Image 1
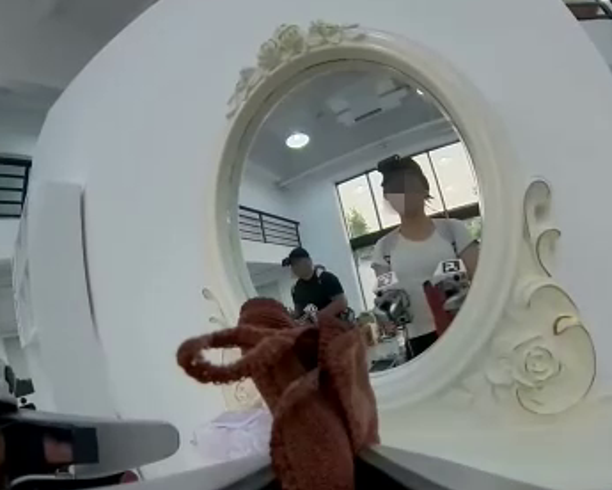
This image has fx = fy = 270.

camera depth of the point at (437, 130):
37 cm
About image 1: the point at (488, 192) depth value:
30 cm
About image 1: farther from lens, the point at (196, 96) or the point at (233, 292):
the point at (196, 96)
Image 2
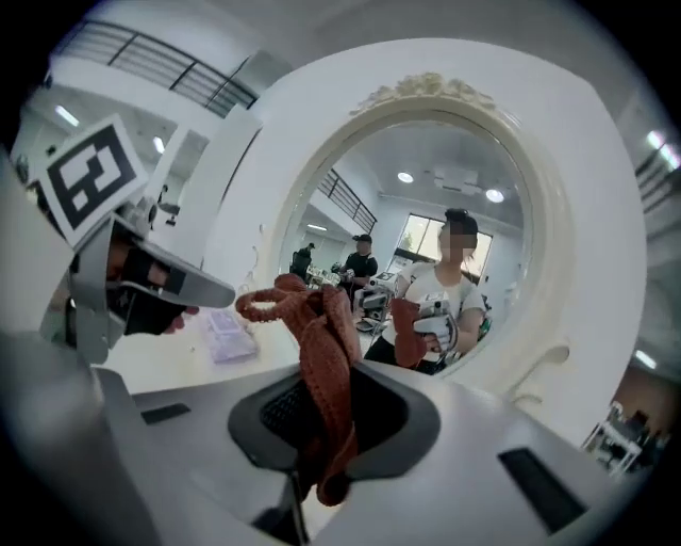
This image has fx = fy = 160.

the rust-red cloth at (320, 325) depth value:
9 cm
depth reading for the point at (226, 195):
86 cm
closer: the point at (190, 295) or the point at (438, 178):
the point at (190, 295)
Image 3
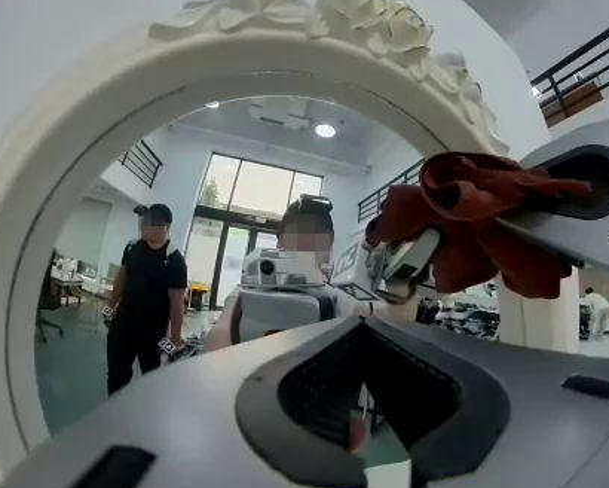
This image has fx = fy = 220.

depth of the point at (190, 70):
12 cm
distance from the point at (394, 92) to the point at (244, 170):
677 cm
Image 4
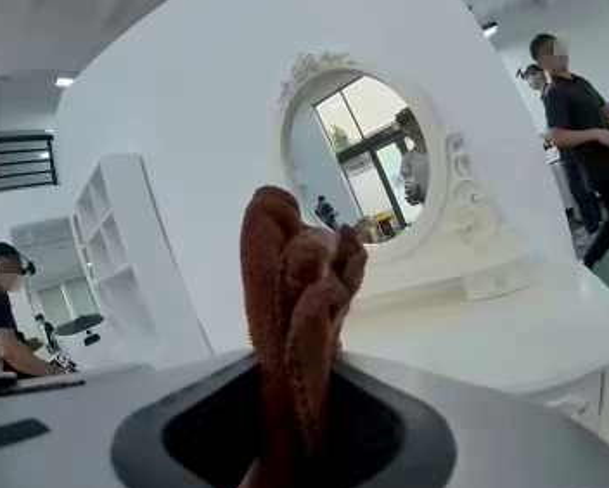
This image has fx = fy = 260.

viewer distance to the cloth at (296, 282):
10 cm
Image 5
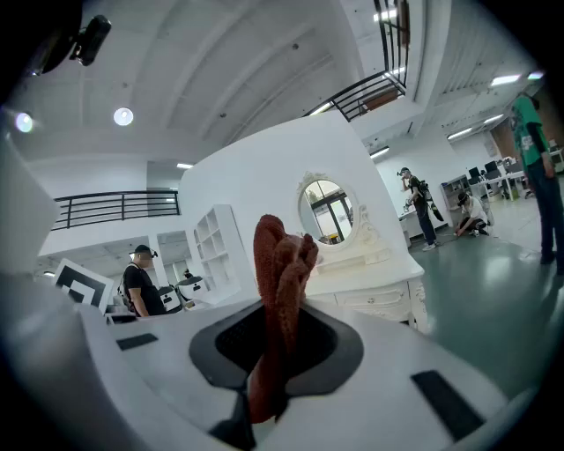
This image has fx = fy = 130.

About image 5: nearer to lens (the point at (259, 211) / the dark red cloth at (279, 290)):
the dark red cloth at (279, 290)
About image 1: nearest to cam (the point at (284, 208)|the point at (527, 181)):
the point at (527, 181)
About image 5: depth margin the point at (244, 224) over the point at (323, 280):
72 cm
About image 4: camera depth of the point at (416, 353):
54 cm
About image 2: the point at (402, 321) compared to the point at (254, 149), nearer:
the point at (402, 321)
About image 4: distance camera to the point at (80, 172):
197 cm
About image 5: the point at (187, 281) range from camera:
216 cm
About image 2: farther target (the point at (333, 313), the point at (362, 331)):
the point at (362, 331)
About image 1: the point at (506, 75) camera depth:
31 cm
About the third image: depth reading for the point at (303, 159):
657 cm
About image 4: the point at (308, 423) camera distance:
8 cm
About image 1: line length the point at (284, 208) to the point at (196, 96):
42 cm
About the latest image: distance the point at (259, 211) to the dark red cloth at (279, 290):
142 cm
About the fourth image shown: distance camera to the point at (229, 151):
99 cm
